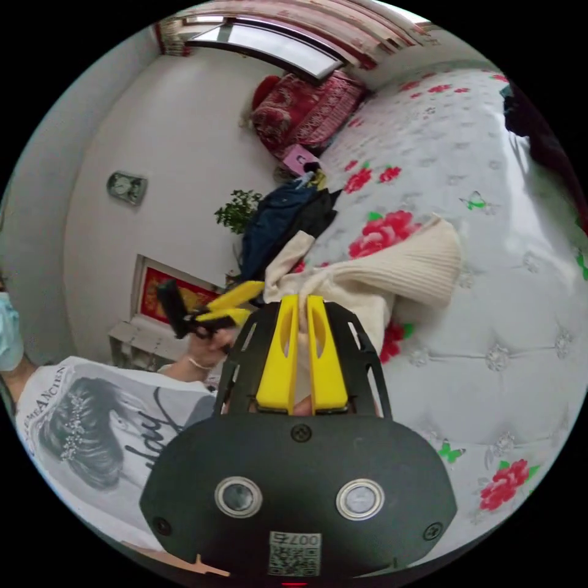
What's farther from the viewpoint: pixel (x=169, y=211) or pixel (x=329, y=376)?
Pixel (x=169, y=211)
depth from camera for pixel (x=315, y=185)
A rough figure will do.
Approx. 72 cm
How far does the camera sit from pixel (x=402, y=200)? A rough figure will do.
Approx. 31 cm
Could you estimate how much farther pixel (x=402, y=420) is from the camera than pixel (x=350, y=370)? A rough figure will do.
Approx. 11 cm
